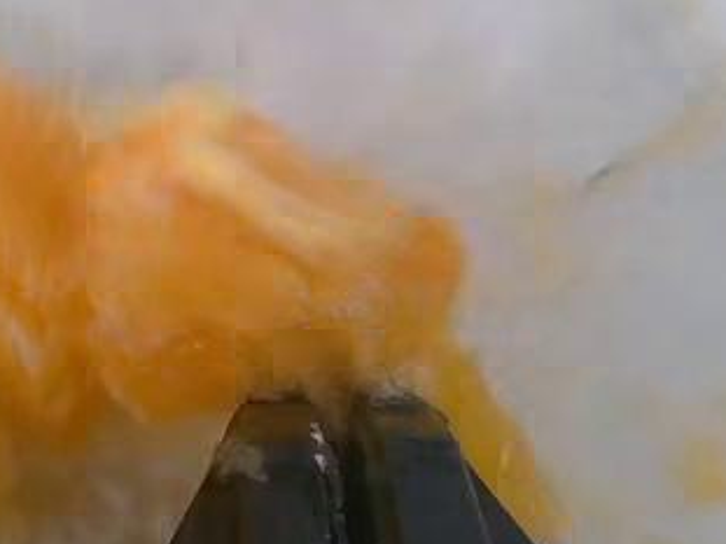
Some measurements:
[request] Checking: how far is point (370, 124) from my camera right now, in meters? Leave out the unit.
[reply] 0.153
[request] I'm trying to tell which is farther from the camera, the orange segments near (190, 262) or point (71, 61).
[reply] point (71, 61)
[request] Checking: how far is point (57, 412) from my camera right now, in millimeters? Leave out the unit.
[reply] 91
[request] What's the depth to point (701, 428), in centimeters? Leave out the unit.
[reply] 13.9
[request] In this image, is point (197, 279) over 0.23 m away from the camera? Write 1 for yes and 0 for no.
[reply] 0
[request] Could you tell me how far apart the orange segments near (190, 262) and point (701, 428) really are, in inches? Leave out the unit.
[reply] 3.3
